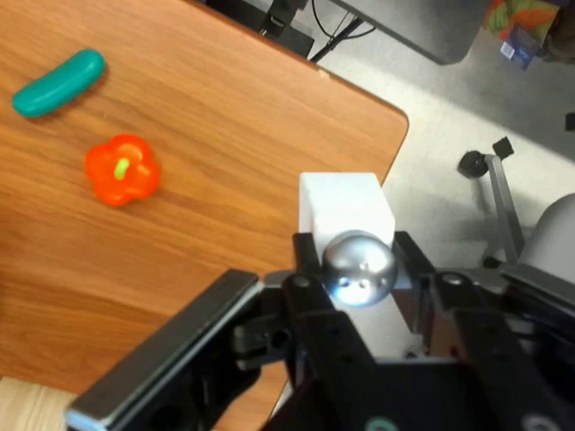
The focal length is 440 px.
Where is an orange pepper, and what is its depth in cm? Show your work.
Location: (119, 166)
Edge pixels: (93, 184), (151, 156)
Size in pixels = sqrt((151 - 93)^2 + (184 - 156)^2) = 64 px
True size ≈ 4.6 cm
Depth = focal length * true size / size in pixels = 440 * 4.6 / 64 = 31.6 cm
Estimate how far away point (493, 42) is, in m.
1.16
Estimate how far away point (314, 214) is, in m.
0.16
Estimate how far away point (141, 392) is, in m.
0.08
